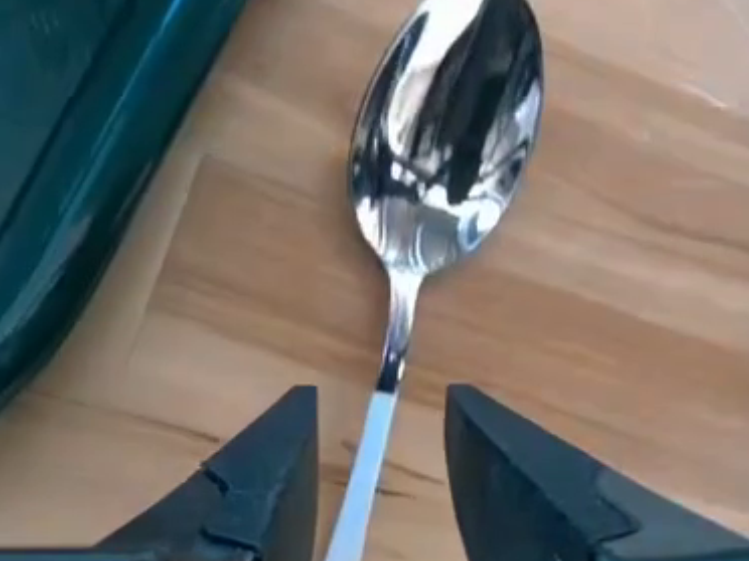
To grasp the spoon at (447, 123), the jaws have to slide right.
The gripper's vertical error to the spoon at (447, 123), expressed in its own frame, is 44 mm up.
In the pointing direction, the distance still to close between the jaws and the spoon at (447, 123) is 32 mm.
